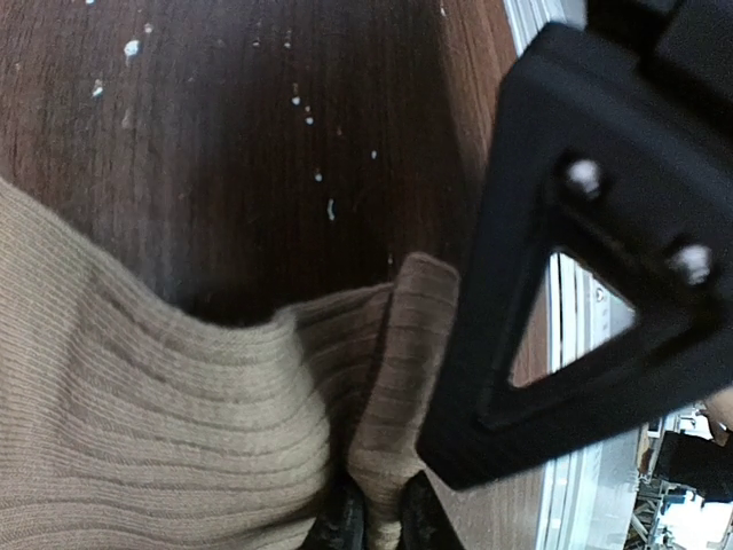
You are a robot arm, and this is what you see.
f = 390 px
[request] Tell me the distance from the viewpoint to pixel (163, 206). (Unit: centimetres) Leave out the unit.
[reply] 6.6
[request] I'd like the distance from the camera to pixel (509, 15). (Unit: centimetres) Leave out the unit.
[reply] 18.5
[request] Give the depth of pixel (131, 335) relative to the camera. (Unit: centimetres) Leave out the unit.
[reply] 6.0
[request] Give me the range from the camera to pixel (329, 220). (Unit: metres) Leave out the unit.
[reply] 0.093
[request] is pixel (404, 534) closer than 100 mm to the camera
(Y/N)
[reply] Y.
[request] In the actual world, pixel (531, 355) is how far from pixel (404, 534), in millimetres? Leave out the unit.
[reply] 128
